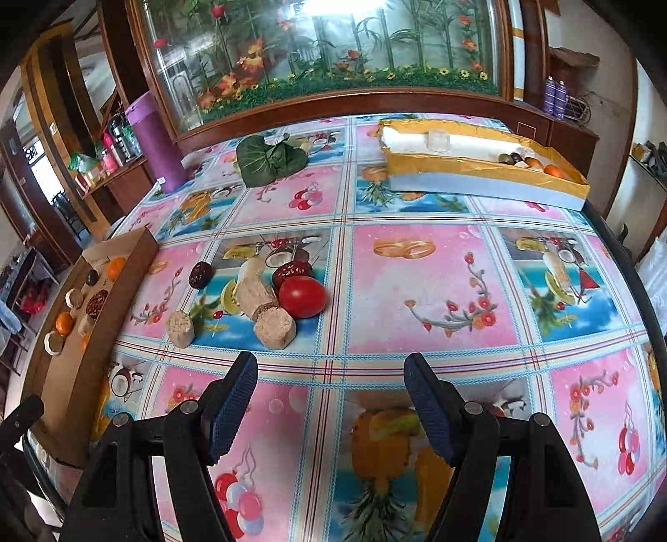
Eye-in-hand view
Query: To be placed on the gold-lined box at (480, 177), does the glossy cloth at (417, 287) have to go down or up in the frame?
(A) down
(B) up
Result: B
Query: Quick check: is the red tomato at (302, 297) more than 2 centimeters wide?
(A) No
(B) Yes
Result: B
Query: Tell me whether the red tomato at (302, 297) needs to go down or up in the image to reach the gold-lined box at (480, 177).
(A) up
(B) down
Result: A
Query: What horizontal direction, left or right, takes the glossy cloth at (417, 287) to the red tomato at (302, 297) in this picture?
(A) left
(B) right
Result: A
Query: Moving the gold-lined box at (480, 177) horizontally to reach the red tomato at (302, 297): right or left?
(A) right
(B) left
Result: B
